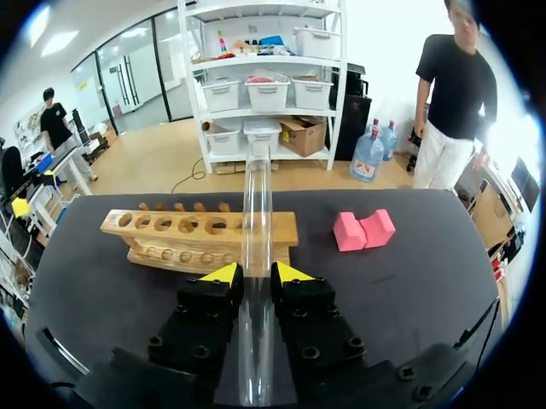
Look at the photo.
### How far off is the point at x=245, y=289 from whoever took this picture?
about 10.1 centimeters

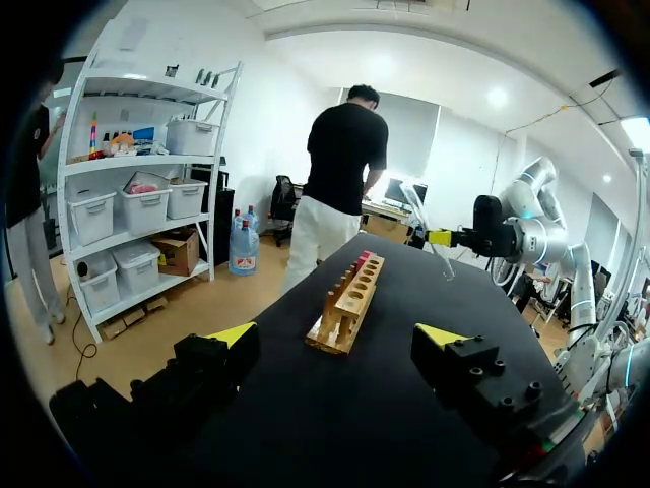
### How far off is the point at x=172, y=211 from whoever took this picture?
about 106.6 centimeters

